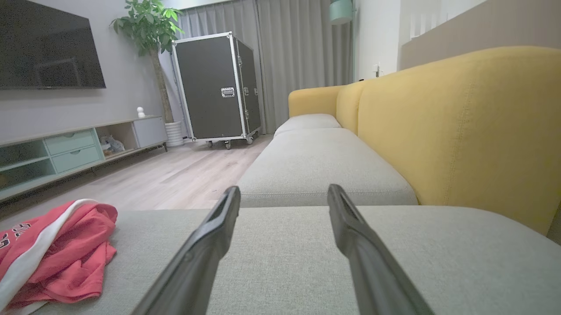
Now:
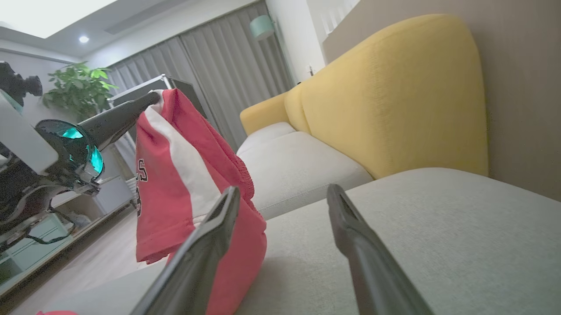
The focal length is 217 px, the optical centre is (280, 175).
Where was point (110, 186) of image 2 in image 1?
[150, 123]
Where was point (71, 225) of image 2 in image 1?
[107, 147]
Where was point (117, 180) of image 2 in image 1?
[158, 119]
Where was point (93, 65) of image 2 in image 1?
[166, 4]
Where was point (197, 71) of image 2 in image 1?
[262, 38]
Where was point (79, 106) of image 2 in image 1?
[144, 40]
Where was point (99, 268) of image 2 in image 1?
[121, 194]
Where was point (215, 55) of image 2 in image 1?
[284, 28]
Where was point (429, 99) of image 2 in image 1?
[517, 140]
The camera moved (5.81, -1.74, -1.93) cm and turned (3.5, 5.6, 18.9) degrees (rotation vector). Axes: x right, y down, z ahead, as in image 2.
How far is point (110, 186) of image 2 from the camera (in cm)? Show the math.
Same point in image 1: (150, 123)
Lens distortion: small
Corrected for the turn = (150, 123) rotated by (-3.5, -5.6, -18.9) degrees = (112, 185)
Shift in x = 112 − 110 = 2 px, too small to triangulate
Estimated depth ≈ 245.9 cm
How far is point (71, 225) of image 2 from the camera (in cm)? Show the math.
Same point in image 1: (107, 147)
Lens distortion: too large to triangulate
Estimated depth ≈ 203.5 cm
